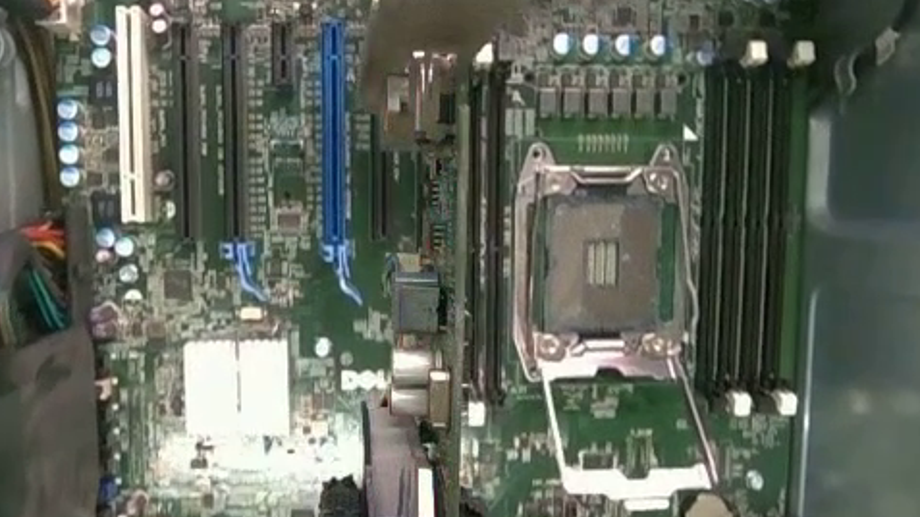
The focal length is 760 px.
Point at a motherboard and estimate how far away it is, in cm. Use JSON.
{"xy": [637, 143], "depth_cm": 32.6}
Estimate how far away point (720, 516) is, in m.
0.340
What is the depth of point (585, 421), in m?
0.337
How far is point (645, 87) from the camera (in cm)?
32.3
